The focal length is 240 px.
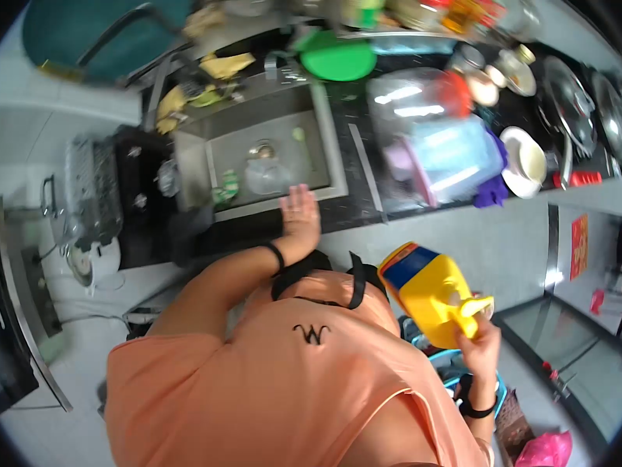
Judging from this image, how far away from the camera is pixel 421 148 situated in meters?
0.498

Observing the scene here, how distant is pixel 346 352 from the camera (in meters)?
0.198

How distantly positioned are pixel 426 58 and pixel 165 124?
828mm

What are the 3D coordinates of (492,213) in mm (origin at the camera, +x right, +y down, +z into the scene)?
(1206, -130, 1242)

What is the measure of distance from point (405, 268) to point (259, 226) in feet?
1.266

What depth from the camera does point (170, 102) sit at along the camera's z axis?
59.3 centimetres

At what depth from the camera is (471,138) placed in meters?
0.459

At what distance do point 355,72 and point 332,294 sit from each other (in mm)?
499

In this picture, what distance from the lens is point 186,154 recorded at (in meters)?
0.675

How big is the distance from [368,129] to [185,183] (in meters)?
0.580

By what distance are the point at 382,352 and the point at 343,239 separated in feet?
4.204

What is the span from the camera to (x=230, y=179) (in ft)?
2.547

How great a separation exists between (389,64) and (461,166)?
32.7 cm

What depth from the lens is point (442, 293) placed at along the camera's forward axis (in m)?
0.330

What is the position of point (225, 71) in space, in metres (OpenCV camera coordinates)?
(-0.219, -0.416, 0.479)

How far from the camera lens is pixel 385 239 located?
1.343 m

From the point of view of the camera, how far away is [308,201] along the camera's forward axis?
59.3 cm

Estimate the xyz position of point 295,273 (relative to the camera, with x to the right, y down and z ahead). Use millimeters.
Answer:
(-31, 83, 483)
